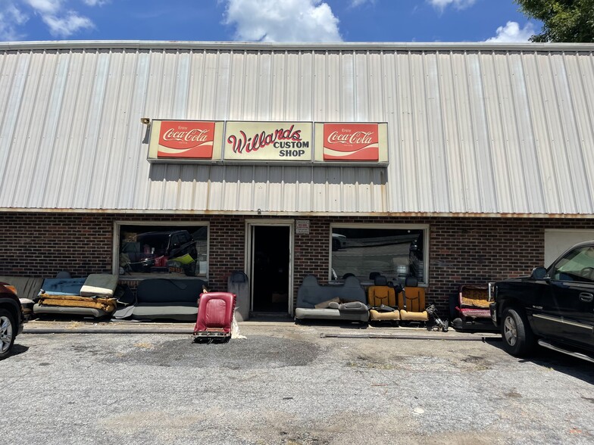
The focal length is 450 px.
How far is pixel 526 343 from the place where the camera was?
7.17 metres

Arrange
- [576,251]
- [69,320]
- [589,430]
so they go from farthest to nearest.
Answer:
1. [69,320]
2. [576,251]
3. [589,430]

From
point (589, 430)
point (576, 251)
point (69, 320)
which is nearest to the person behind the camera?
point (589, 430)

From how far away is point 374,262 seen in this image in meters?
10.4

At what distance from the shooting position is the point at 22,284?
991 cm

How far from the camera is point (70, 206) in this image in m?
9.44

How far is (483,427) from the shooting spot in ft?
14.7

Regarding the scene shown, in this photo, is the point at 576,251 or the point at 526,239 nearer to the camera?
the point at 576,251

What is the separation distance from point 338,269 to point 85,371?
5.79 metres

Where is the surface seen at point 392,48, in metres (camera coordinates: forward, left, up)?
(10.95, -2.32, 4.27)

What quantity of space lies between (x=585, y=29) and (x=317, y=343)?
14.6 metres

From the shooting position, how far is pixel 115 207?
9.40 metres

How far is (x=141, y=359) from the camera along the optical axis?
681cm

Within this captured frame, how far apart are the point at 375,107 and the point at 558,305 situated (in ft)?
19.0

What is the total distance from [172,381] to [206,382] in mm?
439

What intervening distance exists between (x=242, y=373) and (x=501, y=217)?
6253 millimetres

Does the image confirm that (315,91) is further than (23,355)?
Yes

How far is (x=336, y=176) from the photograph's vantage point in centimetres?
983

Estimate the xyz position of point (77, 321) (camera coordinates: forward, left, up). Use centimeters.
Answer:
(948, 464, -209)

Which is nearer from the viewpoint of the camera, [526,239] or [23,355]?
[23,355]

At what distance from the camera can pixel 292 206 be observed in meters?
9.43

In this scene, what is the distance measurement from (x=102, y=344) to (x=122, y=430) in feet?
12.1

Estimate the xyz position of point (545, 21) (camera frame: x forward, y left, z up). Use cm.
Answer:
(1683, -932, 755)
